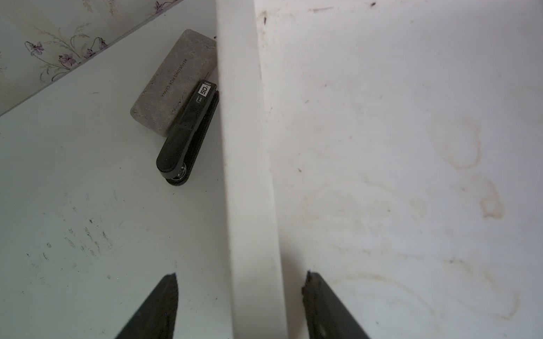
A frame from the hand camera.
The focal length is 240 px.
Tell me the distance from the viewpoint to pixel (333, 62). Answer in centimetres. approximately 12.2 centimetres
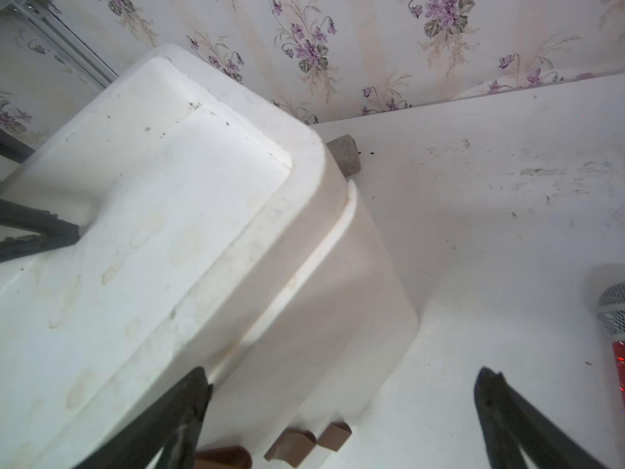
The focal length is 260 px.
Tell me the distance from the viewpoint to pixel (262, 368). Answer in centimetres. approximately 12.1 centimetres
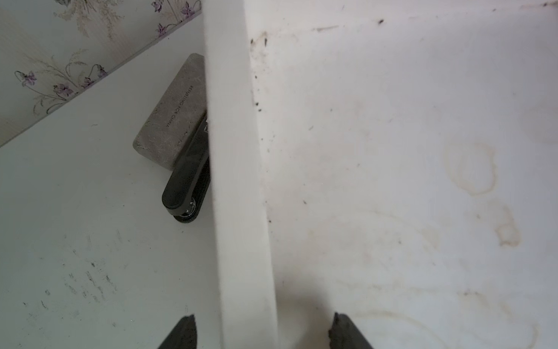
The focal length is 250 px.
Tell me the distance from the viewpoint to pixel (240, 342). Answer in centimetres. approximately 6.7 centimetres
